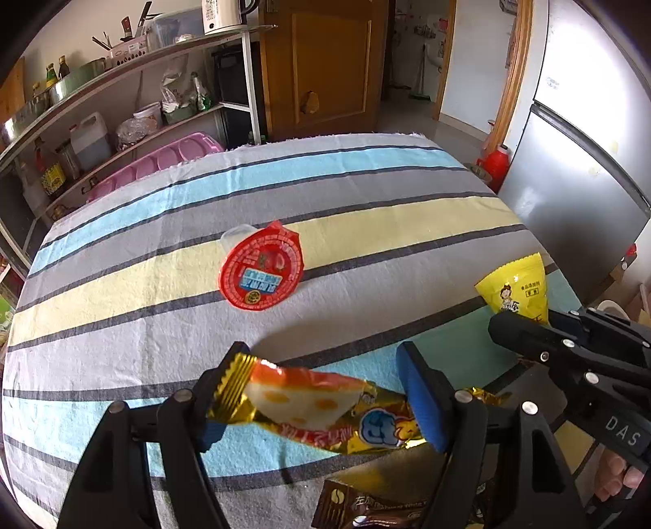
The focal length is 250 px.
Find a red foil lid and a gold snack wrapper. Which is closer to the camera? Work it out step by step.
Red foil lid: pixel (261, 270), depth: about 11.7 cm
Gold snack wrapper: pixel (333, 412), depth: about 8.6 cm
Comparison: 8.6 < 11.7
Closer: gold snack wrapper
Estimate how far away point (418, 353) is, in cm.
10.0
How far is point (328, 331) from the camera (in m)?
0.126
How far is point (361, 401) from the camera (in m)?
0.089
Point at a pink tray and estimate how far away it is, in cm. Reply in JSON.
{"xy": [195, 145], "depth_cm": 70.1}
